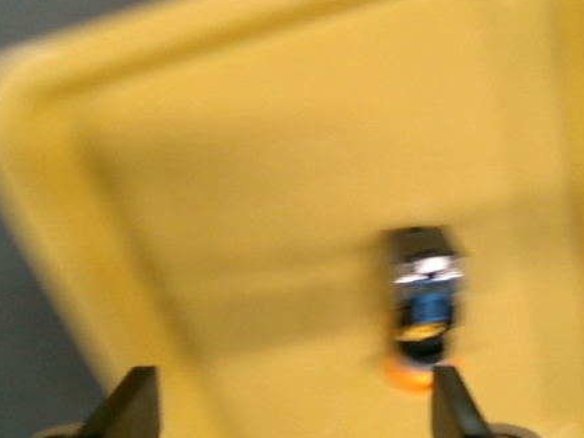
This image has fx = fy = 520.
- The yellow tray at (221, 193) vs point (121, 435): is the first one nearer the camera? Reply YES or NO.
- NO.
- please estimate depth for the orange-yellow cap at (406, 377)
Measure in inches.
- Roughly 10.1 in from the viewpoint.
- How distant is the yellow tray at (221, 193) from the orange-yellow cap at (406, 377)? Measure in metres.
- The distance is about 0.128 m.
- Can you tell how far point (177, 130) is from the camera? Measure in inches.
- The camera is 9.3 in from point (177, 130).
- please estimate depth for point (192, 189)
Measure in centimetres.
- Approximately 24.7 cm.
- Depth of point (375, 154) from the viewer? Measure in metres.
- Its depth is about 0.240 m.
